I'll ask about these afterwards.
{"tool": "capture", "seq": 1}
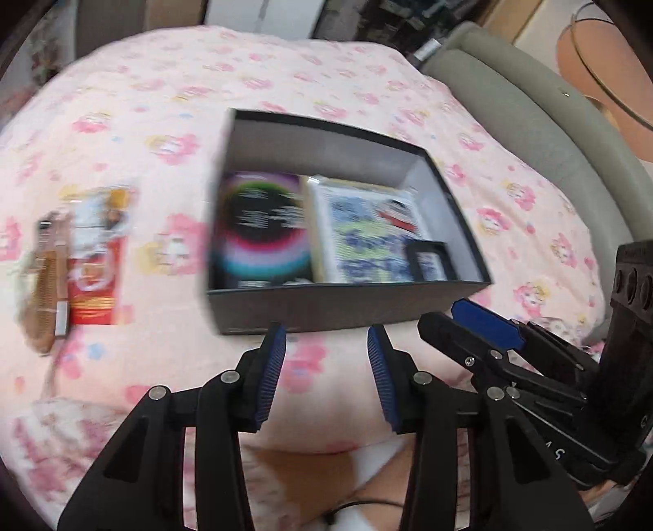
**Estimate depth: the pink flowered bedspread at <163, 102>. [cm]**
35.8

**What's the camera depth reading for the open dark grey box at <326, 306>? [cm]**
20.4

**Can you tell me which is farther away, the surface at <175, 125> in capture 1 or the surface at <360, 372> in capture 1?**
surface at <175, 125> in capture 1

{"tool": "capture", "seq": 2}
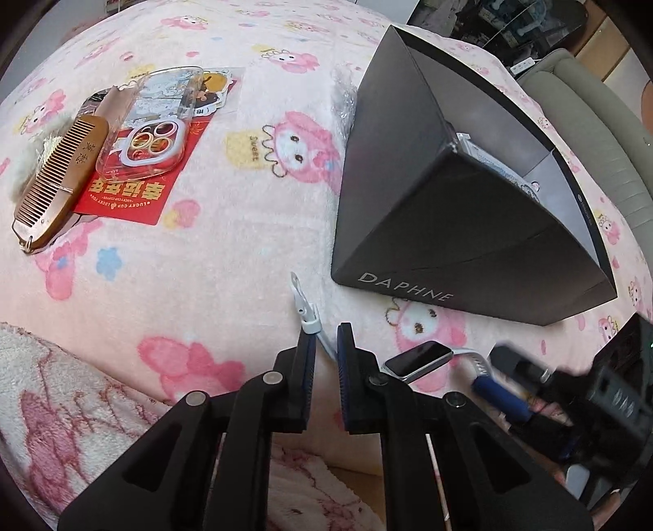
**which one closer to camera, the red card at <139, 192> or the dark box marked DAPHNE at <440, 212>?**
dark box marked DAPHNE

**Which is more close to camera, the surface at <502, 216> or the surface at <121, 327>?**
surface at <502, 216>

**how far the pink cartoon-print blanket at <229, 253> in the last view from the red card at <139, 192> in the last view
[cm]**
8.2

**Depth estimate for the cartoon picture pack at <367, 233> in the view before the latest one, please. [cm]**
30.7

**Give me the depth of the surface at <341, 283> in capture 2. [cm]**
14.8

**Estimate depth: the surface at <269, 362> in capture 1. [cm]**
8.9

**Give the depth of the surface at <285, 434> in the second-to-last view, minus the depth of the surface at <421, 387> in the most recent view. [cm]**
5.6

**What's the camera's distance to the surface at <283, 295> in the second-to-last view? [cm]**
17.1

